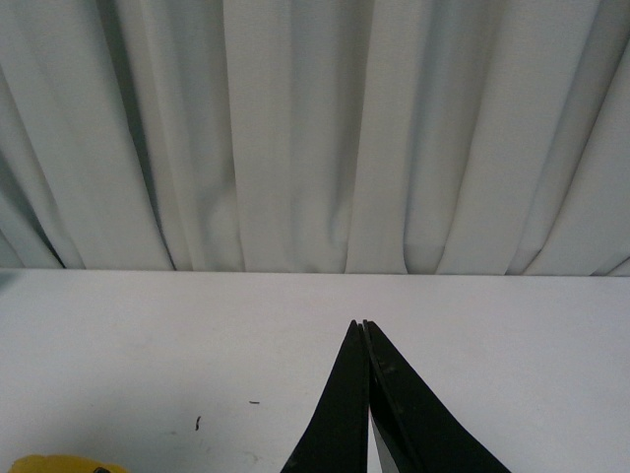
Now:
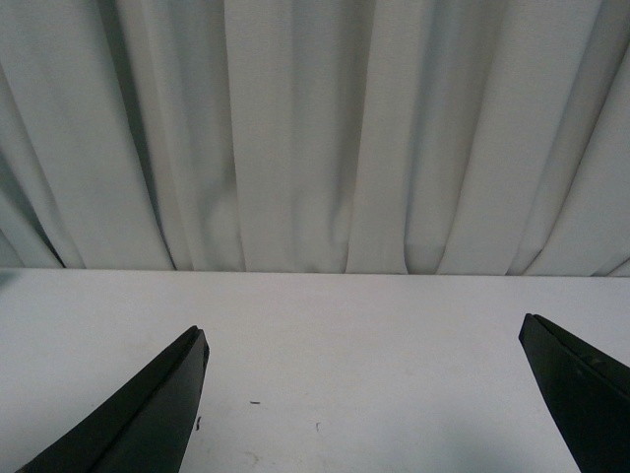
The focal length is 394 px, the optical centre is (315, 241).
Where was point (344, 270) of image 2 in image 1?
[343, 270]
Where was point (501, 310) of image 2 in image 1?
[500, 310]
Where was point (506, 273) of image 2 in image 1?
[505, 273]
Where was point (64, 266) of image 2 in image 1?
[64, 267]
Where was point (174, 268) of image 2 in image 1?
[174, 268]
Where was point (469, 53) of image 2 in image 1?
[467, 53]
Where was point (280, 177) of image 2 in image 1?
[279, 177]
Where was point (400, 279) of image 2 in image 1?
[399, 279]
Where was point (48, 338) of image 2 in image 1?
[48, 338]
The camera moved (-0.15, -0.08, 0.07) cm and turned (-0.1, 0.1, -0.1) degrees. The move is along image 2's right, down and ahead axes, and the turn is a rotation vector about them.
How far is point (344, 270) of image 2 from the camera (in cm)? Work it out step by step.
In image 1: (343, 270)
Lens distortion: small
With the camera's turn undone = (343, 270) rotated by (0.1, -0.1, 0.1) degrees = (342, 269)
Parallax in x = 342 − 344 = -2 px, too small to triangulate
Estimated depth ≈ 55.6 cm
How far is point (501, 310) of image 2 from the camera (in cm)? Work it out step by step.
In image 1: (500, 310)
Lens distortion: small
With the camera's turn undone = (500, 310) rotated by (0.1, -0.1, 0.1) degrees = (499, 310)
Parallax in x = 499 − 501 = -2 px, too small to triangulate
Estimated depth ≈ 48.6 cm
